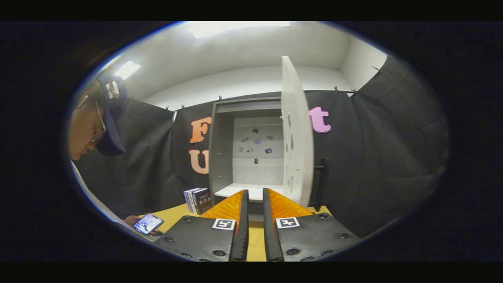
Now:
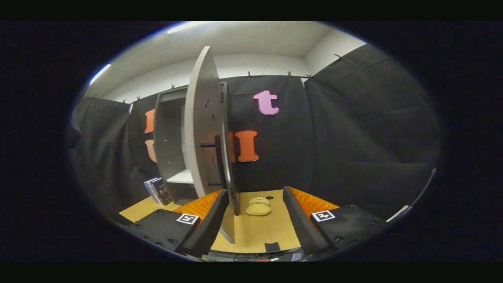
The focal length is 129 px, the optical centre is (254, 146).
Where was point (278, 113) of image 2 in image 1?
[330, 131]
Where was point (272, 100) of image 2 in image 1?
[324, 117]
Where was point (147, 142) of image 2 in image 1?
[191, 152]
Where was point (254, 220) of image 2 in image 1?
hidden
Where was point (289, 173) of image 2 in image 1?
[336, 190]
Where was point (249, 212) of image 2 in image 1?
hidden
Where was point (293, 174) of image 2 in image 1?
[340, 191]
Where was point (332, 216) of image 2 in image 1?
on the gripper
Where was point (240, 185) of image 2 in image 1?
hidden
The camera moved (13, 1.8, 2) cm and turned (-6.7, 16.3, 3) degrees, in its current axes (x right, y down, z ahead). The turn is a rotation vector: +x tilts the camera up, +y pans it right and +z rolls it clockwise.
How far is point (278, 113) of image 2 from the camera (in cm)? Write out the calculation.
Match in image 1: (330, 131)
Lens distortion: too large to triangulate
Estimated depth ≈ 91.2 cm
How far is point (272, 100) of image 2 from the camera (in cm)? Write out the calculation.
Match in image 1: (324, 117)
Lens distortion: too large to triangulate
Estimated depth ≈ 90.3 cm
